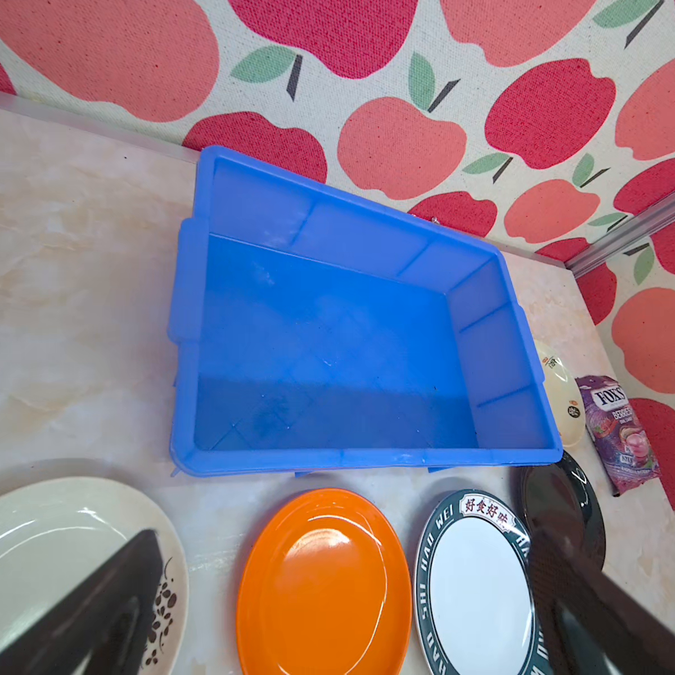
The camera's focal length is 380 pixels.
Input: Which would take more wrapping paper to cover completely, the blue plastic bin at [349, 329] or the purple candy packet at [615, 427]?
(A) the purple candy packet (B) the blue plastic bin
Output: B
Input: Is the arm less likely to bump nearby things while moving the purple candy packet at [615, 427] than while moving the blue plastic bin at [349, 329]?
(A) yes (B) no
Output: A
